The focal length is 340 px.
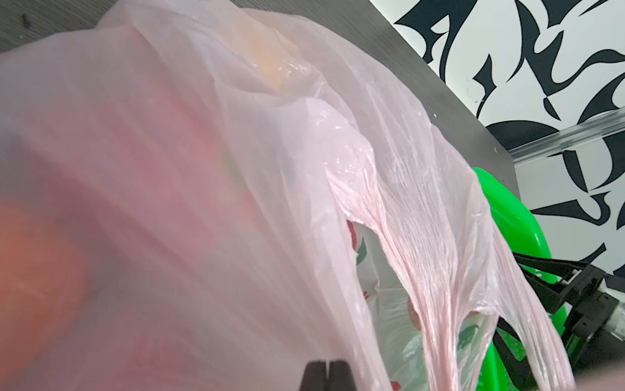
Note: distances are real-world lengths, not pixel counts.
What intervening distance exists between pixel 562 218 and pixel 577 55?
35.0 cm

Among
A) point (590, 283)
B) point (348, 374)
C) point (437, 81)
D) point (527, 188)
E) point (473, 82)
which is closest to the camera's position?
point (348, 374)

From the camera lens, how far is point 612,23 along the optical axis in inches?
23.09

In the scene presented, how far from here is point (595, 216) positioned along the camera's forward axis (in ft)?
2.46

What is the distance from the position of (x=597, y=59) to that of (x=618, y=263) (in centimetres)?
39.5

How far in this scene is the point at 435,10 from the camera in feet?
1.92

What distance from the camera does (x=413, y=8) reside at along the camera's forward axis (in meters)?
0.58

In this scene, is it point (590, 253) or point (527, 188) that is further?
point (527, 188)

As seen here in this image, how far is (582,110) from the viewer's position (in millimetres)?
770

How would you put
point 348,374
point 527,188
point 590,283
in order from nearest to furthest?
point 348,374, point 590,283, point 527,188

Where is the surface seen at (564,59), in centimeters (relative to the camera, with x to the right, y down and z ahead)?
(50.2, -25.4, 65.7)

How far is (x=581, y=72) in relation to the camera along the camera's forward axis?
68.0 centimetres

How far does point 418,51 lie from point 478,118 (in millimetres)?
264

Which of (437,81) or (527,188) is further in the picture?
(527,188)

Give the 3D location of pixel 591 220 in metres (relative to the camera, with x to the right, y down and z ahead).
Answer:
(0.632, 0.053, 0.751)

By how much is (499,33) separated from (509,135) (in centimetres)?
31.6

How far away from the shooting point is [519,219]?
464 mm

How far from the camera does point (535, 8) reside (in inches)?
22.55

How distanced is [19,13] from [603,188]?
3.294 ft

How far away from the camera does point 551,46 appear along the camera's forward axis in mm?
636

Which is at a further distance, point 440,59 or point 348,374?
point 440,59

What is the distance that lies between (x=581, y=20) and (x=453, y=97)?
0.783 ft

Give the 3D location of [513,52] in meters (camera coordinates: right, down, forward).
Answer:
(0.395, -0.262, 0.649)
